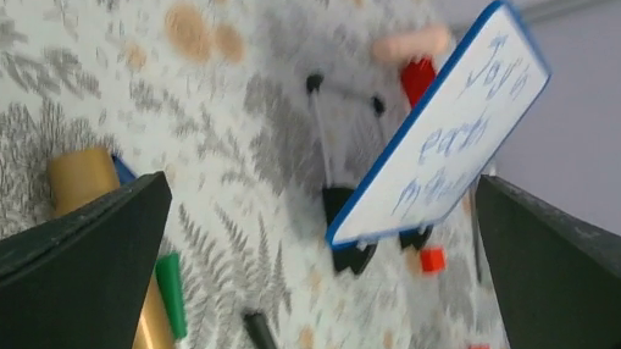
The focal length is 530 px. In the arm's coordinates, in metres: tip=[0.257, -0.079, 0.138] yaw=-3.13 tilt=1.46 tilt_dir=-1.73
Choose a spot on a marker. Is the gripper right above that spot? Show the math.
Marker: pixel (254, 317)
Going straight down, the gripper lands at: (32, 245)
Offset right in the image ≈ 0.138 m
Offset up in the image ≈ -0.012 m
Image right, in the arm's axes = (cos(yaw), sin(yaw)) = (cos(-3.13), sin(-3.13)) = (-1.000, -0.012)
Image up, in the arm's axes = (-sin(yaw), cos(yaw)) = (0.012, -1.000)
Move = offset right × image right + offset up × image up = 0.138 × (-1.000, -0.012) + (-0.012) × (0.012, -1.000) = (-0.138, 0.010) m
Goal = tip + move = (0.257, -0.079) + (-0.138, 0.010) = (0.119, -0.069) m
Distance to move = √((-0.138)² + 0.010²) = 0.138 m
Lined up (within 0.02 m)? 0.138 ≥ 0.02, so no
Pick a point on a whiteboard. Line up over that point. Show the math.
Whiteboard: pixel (481, 95)
Going straight down, the gripper lands at: (32, 245)
Offset right in the image ≈ 0.258 m
Offset up in the image ≈ 0.164 m
Image right, in the arm's axes = (cos(yaw), sin(yaw)) = (cos(-3.13), sin(-3.13)) = (-1.000, -0.012)
Image up, in the arm's axes = (-sin(yaw), cos(yaw)) = (0.012, -1.000)
Move = offset right × image right + offset up × image up = 0.258 × (-1.000, -0.012) + 0.164 × (0.012, -1.000) = (-0.256, -0.167) m
Goal = tip + move = (0.257, -0.079) + (-0.256, -0.167) = (0.001, -0.246) m
Distance to move = √((-0.256)² + (-0.167)²) = 0.306 m
Already lined up (within 0.02 m)? 0.306 ≥ 0.02, so no
